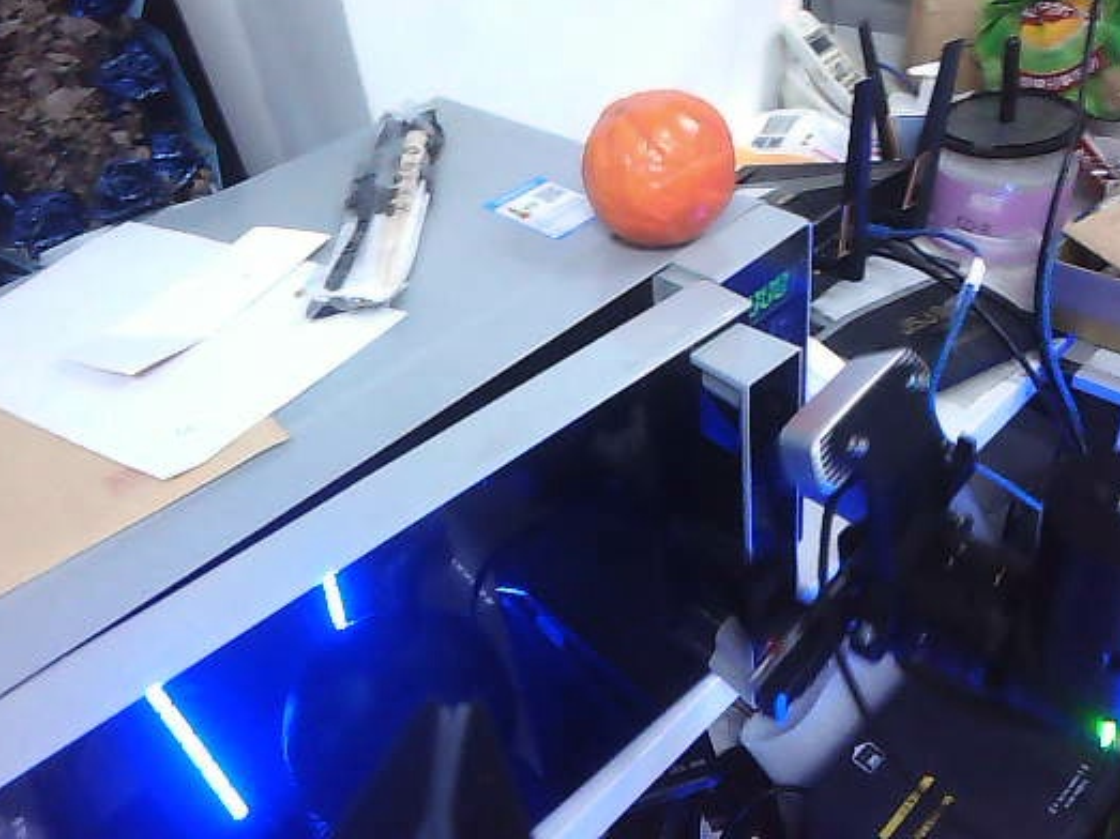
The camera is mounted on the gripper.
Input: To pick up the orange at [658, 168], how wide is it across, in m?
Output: roughly 0.075 metres
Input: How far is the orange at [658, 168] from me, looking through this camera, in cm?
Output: Estimated at 45.0 centimetres.
